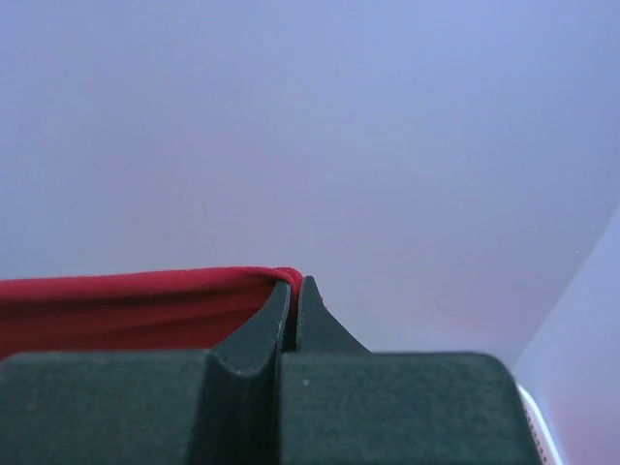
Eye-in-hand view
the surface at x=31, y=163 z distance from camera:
20.0 inches
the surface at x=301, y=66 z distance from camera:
15.9 inches
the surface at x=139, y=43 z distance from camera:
15.8 inches
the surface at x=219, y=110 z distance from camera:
17.4 inches
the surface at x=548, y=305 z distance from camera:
23.7 inches
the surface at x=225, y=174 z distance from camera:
19.4 inches
